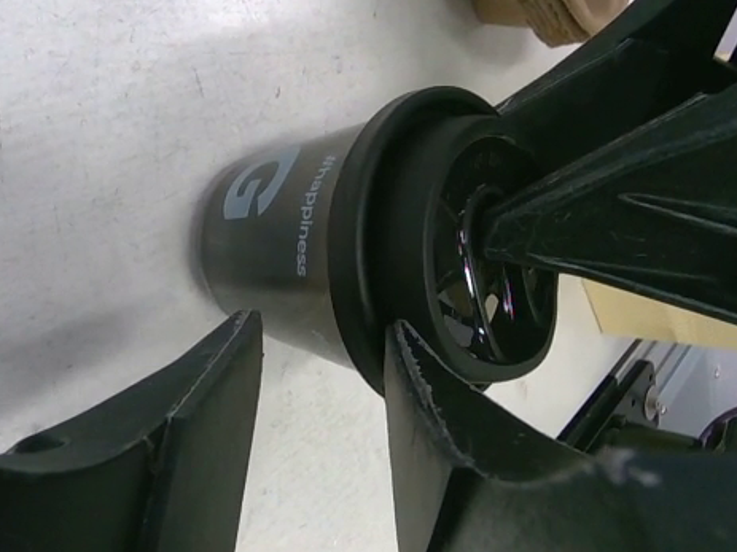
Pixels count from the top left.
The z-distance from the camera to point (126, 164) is 20 cm.
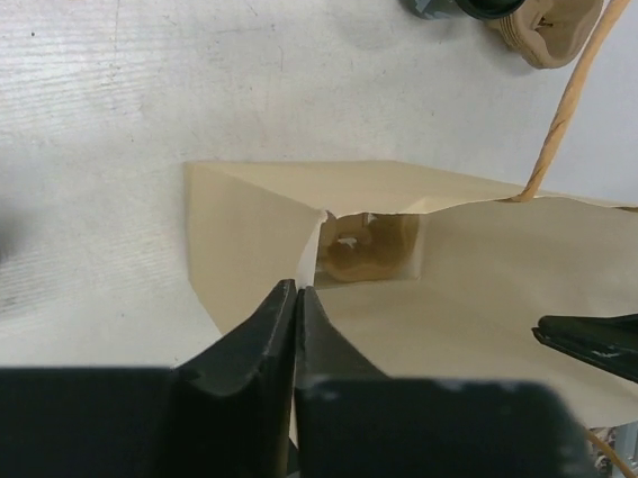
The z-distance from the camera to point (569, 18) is 44 cm.
